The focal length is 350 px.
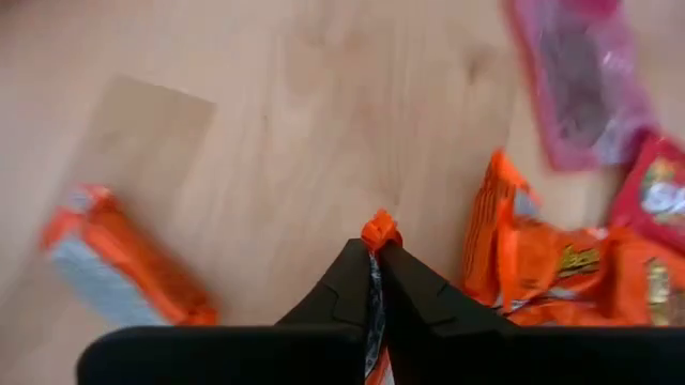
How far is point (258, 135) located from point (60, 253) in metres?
0.09

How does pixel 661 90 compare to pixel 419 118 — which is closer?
pixel 419 118

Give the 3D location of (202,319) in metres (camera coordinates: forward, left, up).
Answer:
(0.128, 0.053, -0.046)

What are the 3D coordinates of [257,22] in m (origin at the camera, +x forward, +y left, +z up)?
(0.171, 0.044, 0.085)

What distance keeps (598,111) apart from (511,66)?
5.2 centimetres

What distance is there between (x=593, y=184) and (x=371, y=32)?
0.454ft

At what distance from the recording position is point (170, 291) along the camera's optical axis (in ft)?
0.41

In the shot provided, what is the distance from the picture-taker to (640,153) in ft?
0.58

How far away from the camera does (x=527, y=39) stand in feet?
0.62

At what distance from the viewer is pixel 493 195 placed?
146mm

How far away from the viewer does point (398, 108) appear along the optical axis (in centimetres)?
17.1

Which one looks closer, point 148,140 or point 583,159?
point 148,140

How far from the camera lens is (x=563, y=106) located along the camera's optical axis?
180 millimetres

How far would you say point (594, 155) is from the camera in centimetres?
17.7

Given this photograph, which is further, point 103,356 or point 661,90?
point 661,90

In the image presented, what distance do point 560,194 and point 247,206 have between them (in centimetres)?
15.3

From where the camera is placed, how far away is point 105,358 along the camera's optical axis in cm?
3.5

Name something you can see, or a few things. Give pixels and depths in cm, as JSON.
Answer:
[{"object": "orange candy", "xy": [379, 229], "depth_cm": 10.5}]
